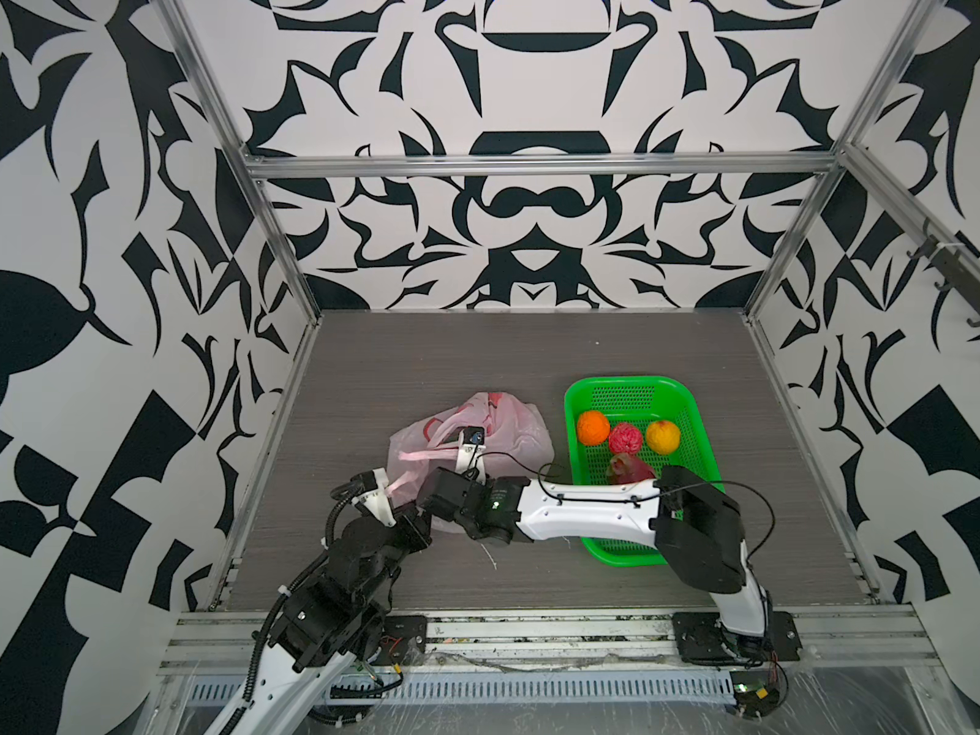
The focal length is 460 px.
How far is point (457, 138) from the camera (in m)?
0.937
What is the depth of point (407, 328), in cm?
124.7
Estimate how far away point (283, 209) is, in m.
1.060
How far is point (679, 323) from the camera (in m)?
1.262
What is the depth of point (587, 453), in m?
0.976
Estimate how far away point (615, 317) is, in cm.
128.0
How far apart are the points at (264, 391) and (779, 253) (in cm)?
127.0
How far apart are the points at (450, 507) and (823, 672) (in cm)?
64.6
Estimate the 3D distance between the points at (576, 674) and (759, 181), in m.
1.028
